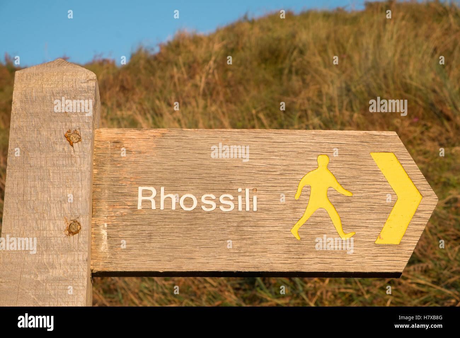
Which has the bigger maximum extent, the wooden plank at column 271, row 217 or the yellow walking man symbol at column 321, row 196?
the wooden plank
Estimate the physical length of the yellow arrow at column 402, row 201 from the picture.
approx. 12.7 cm
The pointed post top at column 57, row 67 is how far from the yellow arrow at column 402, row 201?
approx. 51.1 cm
